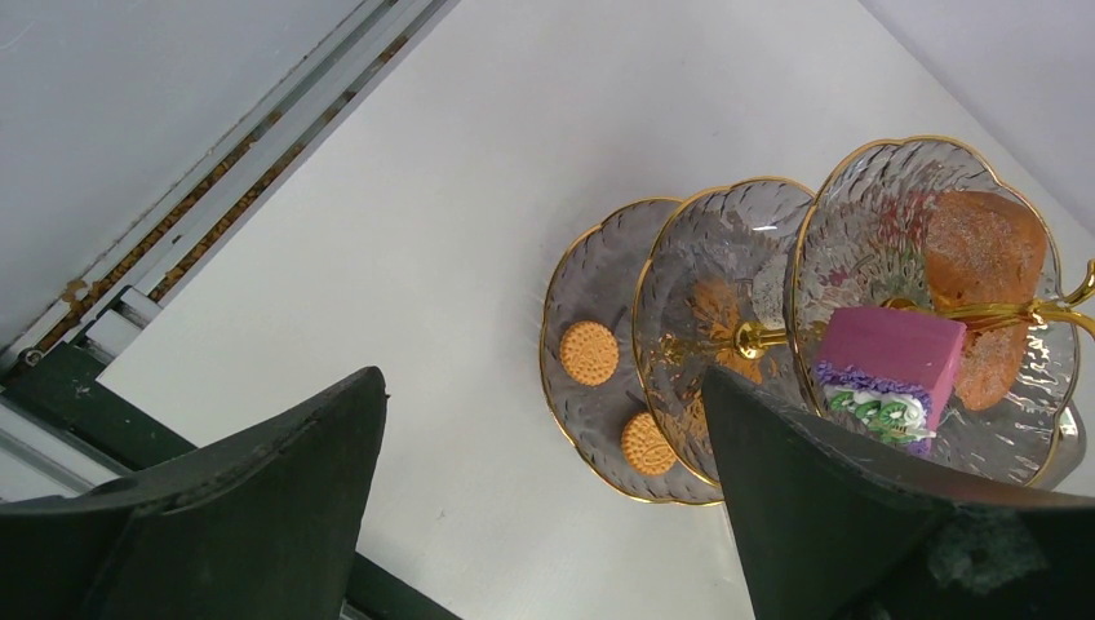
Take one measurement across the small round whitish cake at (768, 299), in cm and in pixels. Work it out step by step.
Physical size ≈ 3.6 cm
Endpoints: (767, 328), (770, 257)
Size in the image = √((770 - 767)² + (328 - 257)²) = 71 px
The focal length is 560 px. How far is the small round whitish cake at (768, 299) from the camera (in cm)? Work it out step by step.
Distance = focal length × physical size / size in the image = 560 × 3.6 / 71 = 28.4 cm
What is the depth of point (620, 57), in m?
0.488
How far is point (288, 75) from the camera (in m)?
0.446
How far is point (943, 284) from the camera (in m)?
0.237
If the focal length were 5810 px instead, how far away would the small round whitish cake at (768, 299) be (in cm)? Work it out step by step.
Distance = focal length × physical size / size in the image = 5810 × 3.6 / 71 = 294.6 cm
